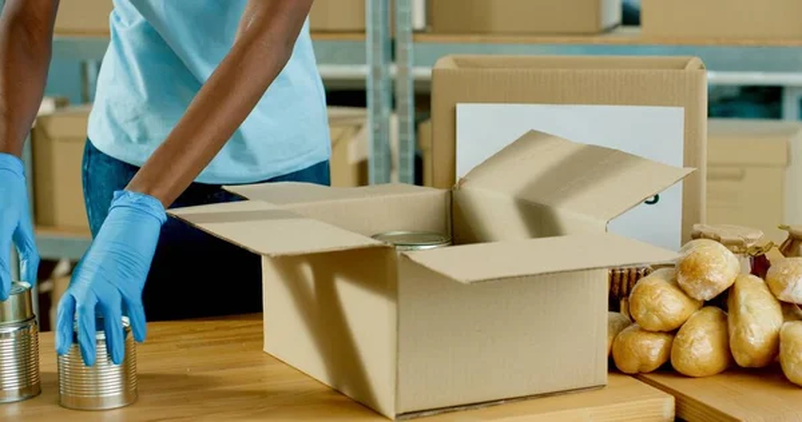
The vector from the brown cardboard carton at 574,91 to the silver can lid at 413,239 has a length of 0.46 m.
The crusty bread loaf at 753,322 lies at roughly 1.94 m from the camera.
The light blue glove at 112,278 is at a depth of 1.91 m.
